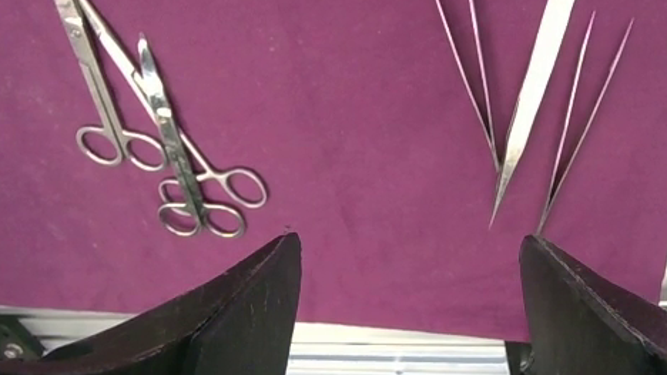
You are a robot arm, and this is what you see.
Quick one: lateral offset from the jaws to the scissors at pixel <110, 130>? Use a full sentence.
Compared with the fingertips, the scissors at pixel <110, 130> sits off to the side by 168 mm to the left.
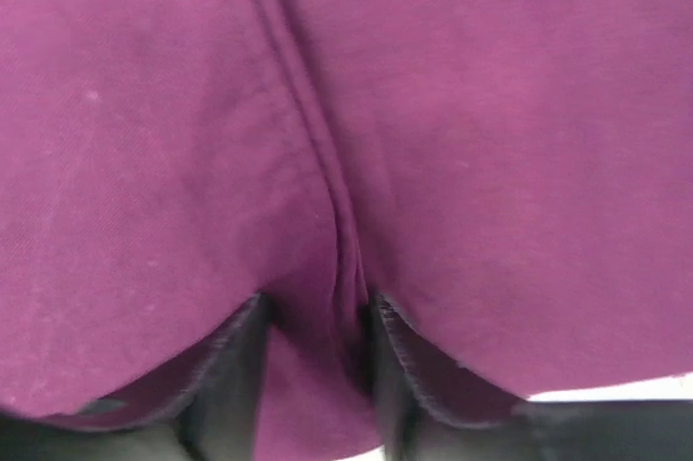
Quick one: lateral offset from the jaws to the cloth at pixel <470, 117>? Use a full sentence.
Compared with the fingertips, the cloth at pixel <470, 117> sits off to the side by 45 mm to the right.
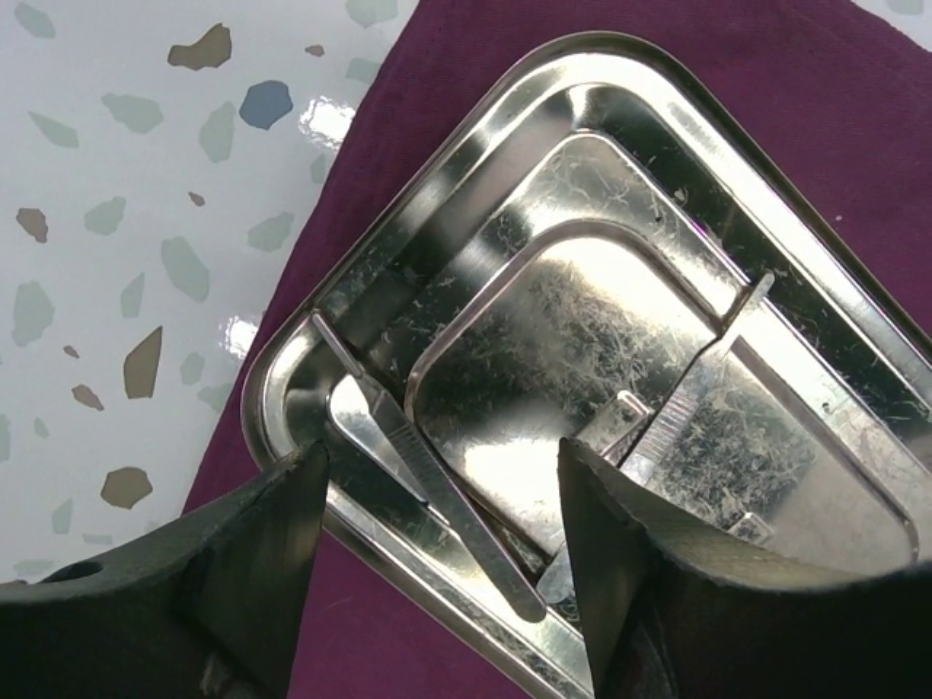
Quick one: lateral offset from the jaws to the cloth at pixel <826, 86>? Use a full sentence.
Compared with the fingertips, the cloth at pixel <826, 86> sits off to the side by 104 mm to the right.
